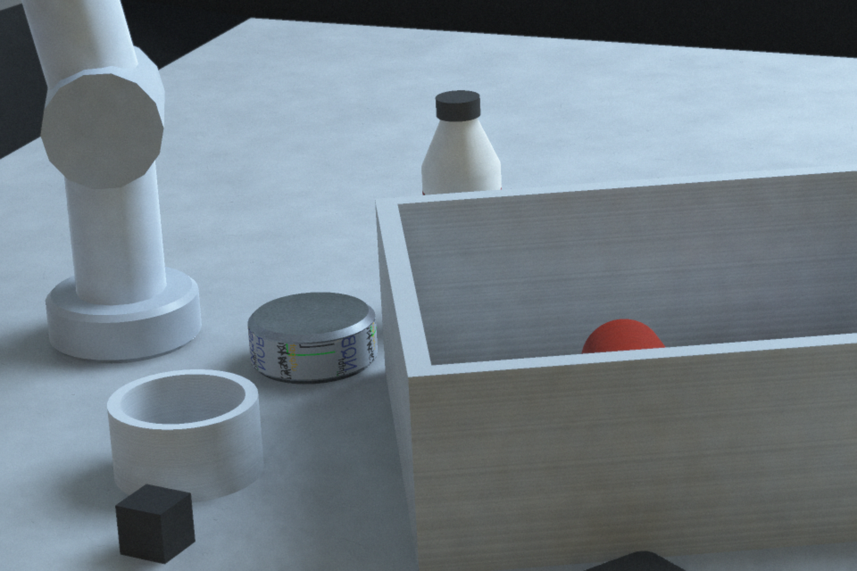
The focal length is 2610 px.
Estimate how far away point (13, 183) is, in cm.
213.5
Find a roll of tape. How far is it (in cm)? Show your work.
Position in the image: (188, 448)
Edges: (110, 442), (261, 430)
Size in the image = sqrt((261 - 110)^2 + (442 - 430)^2) = 151 px
Real size: about 9.0 cm
Depth = focal length * real size / size in the image = 2610 * 9.0 / 151 = 155.6 cm
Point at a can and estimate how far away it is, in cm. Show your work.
Position in the image: (312, 337)
Edges: (249, 342), (376, 333)
Size in the image = sqrt((376 - 249)^2 + (342 - 333)^2) = 127 px
Real size: about 8.3 cm
Depth = focal length * real size / size in the image = 2610 * 8.3 / 127 = 170.6 cm
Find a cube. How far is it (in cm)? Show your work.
Position in the image: (155, 524)
Edges: (117, 527), (193, 520)
Size in the image = sqrt((193 - 117)^2 + (527 - 520)^2) = 76 px
Real size: about 4.4 cm
Depth = focal length * real size / size in the image = 2610 * 4.4 / 76 = 151.1 cm
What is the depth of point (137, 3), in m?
5.59
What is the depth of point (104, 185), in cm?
172.0
